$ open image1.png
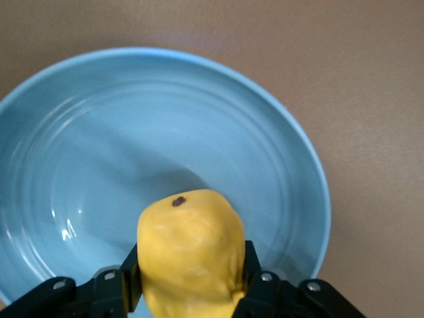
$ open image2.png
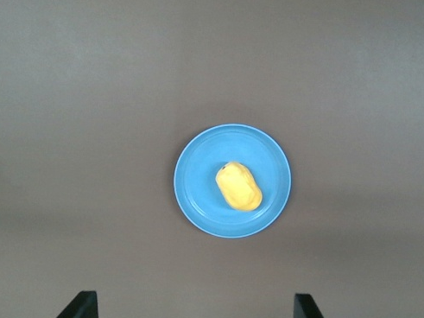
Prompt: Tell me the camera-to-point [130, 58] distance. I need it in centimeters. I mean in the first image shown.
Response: About 11.5 centimeters

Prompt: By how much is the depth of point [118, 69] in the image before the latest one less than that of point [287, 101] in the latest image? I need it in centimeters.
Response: 44.0 centimeters

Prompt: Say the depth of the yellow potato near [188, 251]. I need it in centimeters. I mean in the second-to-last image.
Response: About 11.7 centimeters

